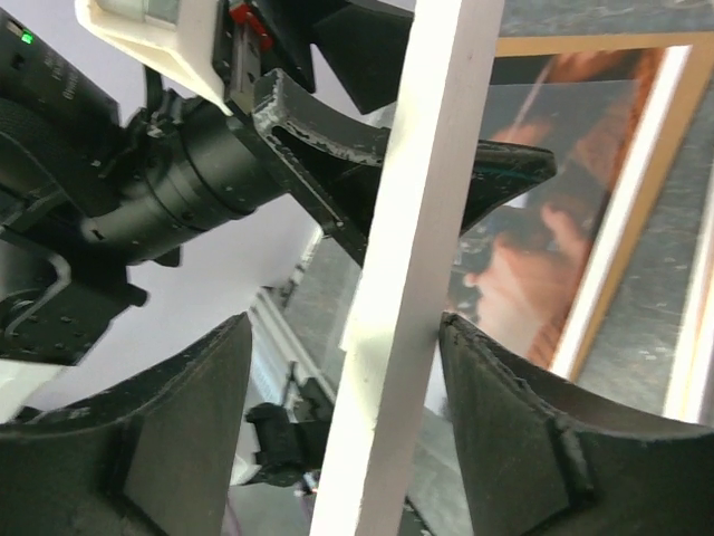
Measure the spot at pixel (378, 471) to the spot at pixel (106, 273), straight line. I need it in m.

Somewhere around 0.169m.

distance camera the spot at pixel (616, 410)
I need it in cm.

Estimated at 7.8cm.

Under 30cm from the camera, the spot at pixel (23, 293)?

Yes.

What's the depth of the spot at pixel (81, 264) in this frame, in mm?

That's 225mm.

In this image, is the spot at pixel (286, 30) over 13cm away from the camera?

Yes.

